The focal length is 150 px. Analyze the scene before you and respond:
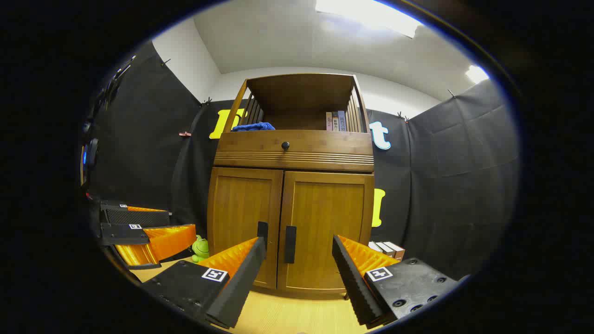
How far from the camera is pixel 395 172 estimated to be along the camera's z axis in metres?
1.019

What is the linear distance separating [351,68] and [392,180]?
2.203 metres

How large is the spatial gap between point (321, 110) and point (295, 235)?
2.991 feet

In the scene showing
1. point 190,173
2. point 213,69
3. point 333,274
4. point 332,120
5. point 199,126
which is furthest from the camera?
point 213,69

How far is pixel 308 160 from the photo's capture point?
0.465m

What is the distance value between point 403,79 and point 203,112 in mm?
3141

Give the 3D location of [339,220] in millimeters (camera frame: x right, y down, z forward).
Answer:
(123, 168, 408)

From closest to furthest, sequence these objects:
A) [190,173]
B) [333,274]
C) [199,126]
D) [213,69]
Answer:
[333,274]
[190,173]
[199,126]
[213,69]

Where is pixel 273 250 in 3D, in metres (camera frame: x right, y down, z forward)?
(-0.080, 0.292, 0.410)

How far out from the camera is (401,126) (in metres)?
1.128

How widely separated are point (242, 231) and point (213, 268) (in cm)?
41.7

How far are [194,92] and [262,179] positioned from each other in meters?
2.155

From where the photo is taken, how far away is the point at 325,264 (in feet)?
1.241

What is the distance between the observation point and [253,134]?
20.49 inches

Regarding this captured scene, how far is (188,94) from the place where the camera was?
871 millimetres

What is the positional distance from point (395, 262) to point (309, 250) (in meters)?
0.390

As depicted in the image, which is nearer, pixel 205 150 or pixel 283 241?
pixel 283 241

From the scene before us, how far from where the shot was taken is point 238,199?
18.05 inches

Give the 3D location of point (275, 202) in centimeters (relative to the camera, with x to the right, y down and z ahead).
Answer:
(-7.0, 11.2, 44.5)

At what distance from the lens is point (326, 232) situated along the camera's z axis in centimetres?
40.4

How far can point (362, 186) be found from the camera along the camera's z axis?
16.64 inches

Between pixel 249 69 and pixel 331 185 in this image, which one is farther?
pixel 249 69

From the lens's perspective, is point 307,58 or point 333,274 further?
point 307,58
